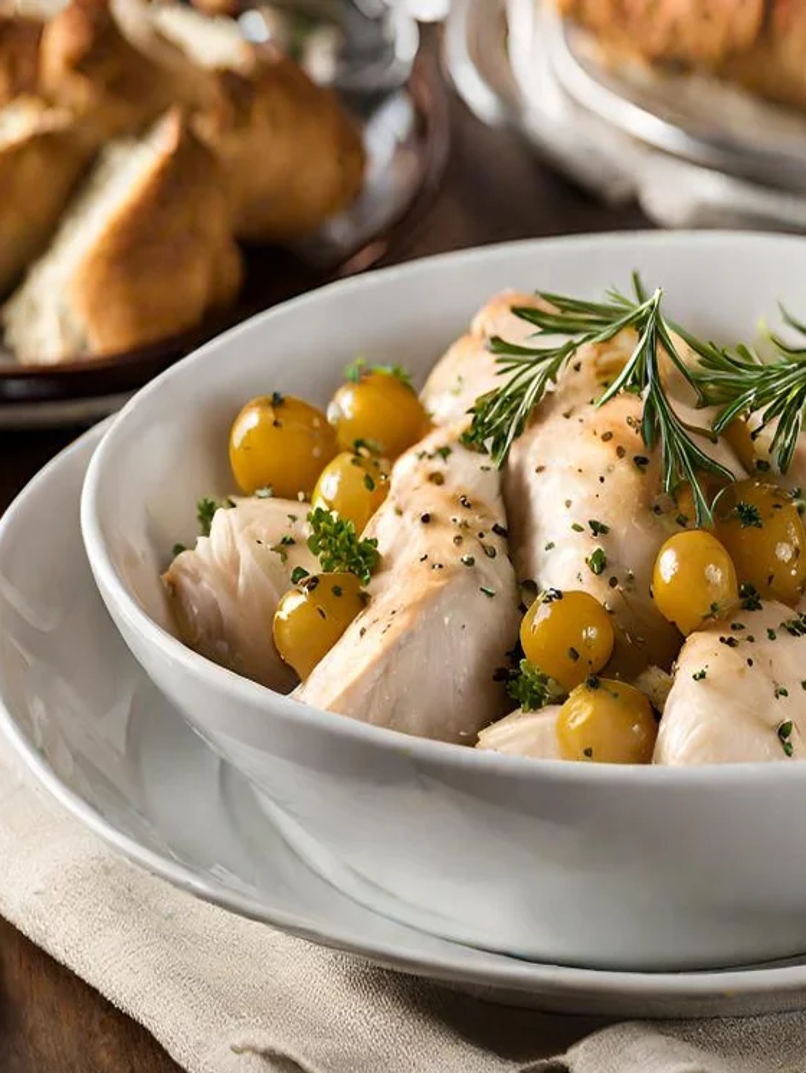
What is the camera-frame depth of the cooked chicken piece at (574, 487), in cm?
84.9
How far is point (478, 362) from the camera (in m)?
0.905
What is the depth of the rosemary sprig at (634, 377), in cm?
86.6
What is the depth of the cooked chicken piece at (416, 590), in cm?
83.0
